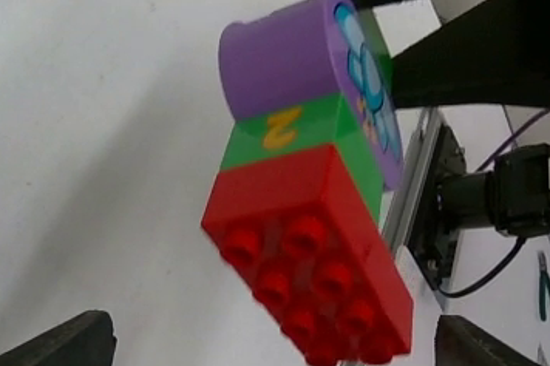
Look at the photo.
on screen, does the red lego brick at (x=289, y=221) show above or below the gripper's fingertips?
Above
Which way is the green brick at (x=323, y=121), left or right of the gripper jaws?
Right
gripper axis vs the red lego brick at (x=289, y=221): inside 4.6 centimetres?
Yes
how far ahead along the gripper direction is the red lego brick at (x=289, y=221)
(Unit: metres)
Approximately 0.008 metres
